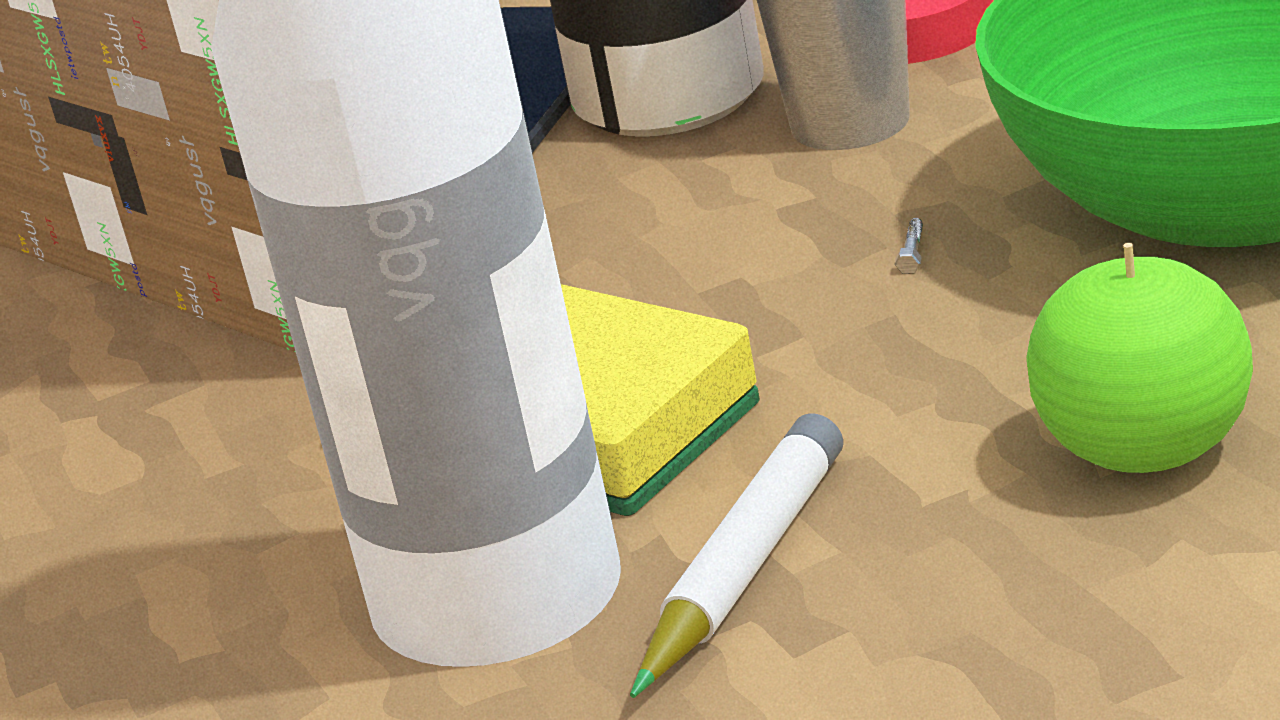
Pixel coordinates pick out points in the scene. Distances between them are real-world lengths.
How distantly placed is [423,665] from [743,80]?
1.146ft

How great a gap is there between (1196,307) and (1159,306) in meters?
0.011

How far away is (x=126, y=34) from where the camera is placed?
90.0 cm

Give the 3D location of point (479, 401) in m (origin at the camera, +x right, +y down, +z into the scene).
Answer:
(-0.043, 0.011, 0.709)

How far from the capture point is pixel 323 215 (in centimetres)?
68.0

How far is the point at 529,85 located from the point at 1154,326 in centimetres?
39.3

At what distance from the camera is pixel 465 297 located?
0.694 m

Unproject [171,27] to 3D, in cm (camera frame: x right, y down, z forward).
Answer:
(-15.6, -11.1, 87.8)

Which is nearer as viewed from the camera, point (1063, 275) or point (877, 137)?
point (1063, 275)

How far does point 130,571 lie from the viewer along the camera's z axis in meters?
0.825

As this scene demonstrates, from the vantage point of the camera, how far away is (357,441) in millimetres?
720

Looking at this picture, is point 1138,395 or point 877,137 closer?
point 1138,395

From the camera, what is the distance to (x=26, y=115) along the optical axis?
97.7cm

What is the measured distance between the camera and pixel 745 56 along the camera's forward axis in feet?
3.360

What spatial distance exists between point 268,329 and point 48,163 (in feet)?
0.396

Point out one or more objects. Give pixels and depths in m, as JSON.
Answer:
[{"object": "marker", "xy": [740, 544], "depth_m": 0.753}]

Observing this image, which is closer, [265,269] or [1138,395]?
[1138,395]

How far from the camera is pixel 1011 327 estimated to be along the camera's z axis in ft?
2.818
